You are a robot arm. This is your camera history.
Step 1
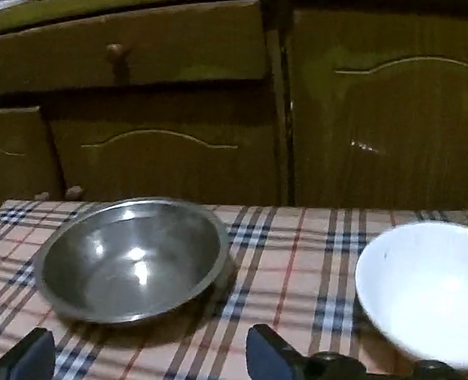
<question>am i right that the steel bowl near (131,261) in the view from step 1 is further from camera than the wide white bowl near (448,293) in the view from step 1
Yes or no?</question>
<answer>yes</answer>
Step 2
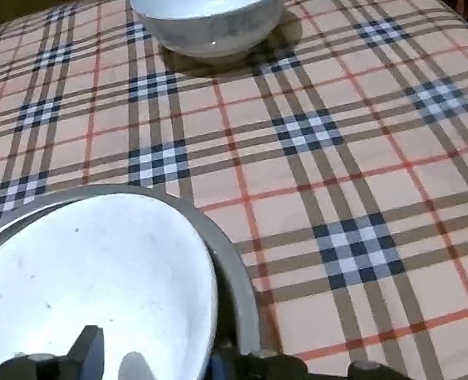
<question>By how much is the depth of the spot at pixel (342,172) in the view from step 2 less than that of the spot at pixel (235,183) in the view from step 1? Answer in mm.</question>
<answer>416 mm</answer>
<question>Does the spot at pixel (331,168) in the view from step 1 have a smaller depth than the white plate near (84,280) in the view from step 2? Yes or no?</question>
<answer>no</answer>
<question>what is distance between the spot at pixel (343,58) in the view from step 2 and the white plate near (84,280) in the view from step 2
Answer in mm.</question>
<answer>281 mm</answer>
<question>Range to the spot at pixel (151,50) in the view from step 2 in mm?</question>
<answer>426 mm</answer>
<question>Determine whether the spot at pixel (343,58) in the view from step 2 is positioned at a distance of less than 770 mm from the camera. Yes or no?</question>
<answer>yes</answer>
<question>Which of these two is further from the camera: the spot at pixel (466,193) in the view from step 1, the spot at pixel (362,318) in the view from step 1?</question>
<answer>the spot at pixel (466,193) in the view from step 1</answer>
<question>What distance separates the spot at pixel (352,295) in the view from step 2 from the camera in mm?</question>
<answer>226 mm</answer>
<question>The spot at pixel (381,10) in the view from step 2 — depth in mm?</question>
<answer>411 mm</answer>
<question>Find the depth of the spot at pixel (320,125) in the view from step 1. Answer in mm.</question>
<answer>617 mm</answer>
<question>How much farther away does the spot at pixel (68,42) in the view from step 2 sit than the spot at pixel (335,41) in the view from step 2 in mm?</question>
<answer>79 mm</answer>
